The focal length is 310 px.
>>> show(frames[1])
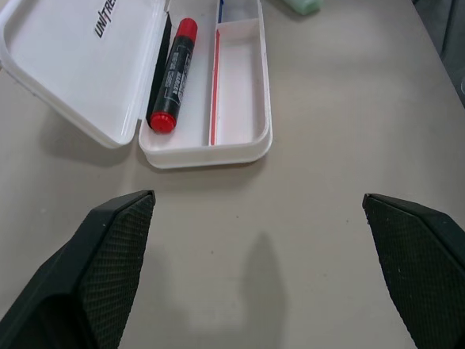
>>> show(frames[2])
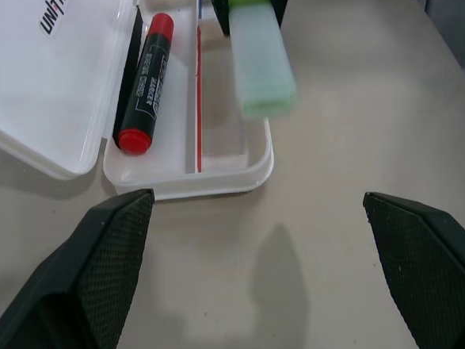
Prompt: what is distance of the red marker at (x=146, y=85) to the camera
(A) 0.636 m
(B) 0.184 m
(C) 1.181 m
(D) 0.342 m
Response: (B)

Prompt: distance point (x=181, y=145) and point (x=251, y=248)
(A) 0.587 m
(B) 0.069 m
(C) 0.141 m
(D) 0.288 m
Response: (B)

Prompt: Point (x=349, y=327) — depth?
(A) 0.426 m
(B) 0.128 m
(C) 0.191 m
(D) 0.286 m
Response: (B)

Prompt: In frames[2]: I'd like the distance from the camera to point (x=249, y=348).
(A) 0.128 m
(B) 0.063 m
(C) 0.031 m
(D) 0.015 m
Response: (A)

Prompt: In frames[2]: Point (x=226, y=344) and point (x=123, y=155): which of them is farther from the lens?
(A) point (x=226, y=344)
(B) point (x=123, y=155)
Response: (B)

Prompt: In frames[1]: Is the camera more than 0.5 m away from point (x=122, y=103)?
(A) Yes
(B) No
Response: (B)

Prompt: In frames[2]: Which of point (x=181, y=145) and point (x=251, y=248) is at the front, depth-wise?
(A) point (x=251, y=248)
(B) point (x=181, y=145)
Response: (A)

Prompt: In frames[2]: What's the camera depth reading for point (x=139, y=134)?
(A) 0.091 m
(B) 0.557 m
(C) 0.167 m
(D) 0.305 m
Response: (C)

